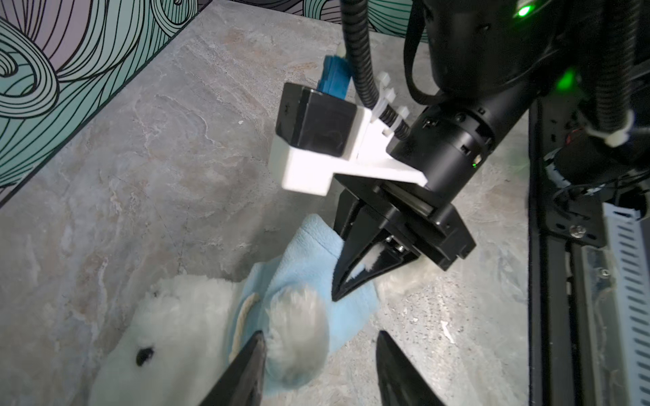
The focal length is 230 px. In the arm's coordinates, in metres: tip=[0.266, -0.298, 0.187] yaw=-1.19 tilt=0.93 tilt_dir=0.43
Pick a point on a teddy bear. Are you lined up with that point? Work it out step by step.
Teddy bear: at (176, 316)
Where the gripper would land if lowered vertically: (328, 334)
Error right in the image ~ -0.109 m
Error up in the image ~ 0.013 m
Image right, in the arm's axes = (cos(yaw), sin(yaw)) = (cos(-1.19), sin(-1.19)) = (0.372, -0.928)
Image up, in the arm's axes = (-sin(yaw), cos(yaw)) = (0.928, 0.372)
Move = error right * image right + error up * image up = -0.109 * (0.372, -0.928) + 0.013 * (0.928, 0.372) = (-0.028, 0.106) m
Target = tip + move = (0.266, -0.298) + (-0.028, 0.106) = (0.238, -0.192) m
Distance to move = sqrt((-0.028)**2 + 0.106**2) = 0.110 m
Lined up (within 0.02 m)? 0.110 >= 0.02, so no
